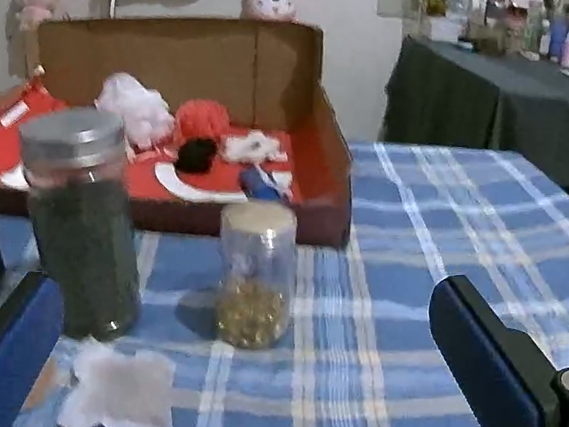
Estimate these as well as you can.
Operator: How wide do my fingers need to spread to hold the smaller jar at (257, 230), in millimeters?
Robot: 40 millimeters
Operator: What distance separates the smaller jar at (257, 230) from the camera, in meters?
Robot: 0.238 meters
